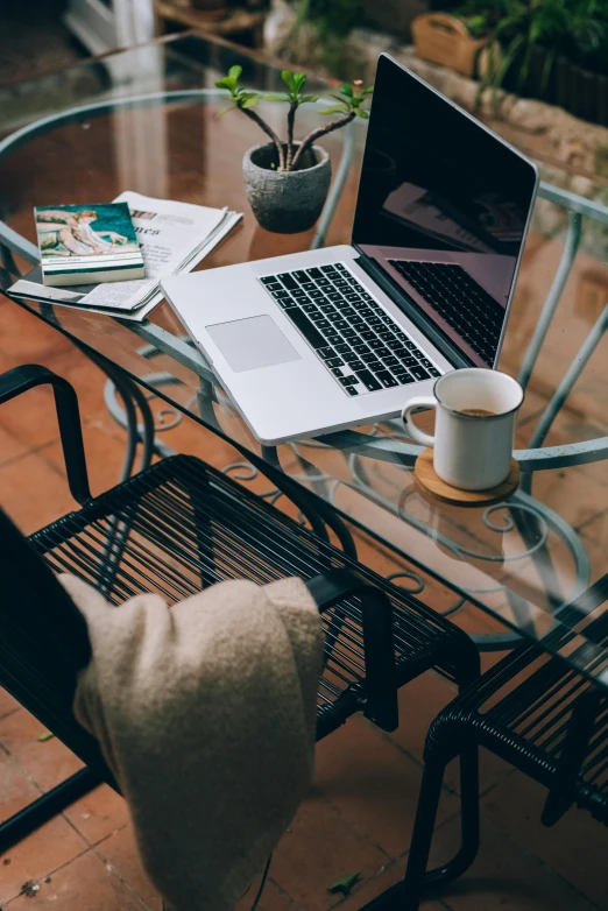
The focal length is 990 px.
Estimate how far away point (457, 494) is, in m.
1.162
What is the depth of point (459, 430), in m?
1.140
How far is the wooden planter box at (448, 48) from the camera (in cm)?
356.2
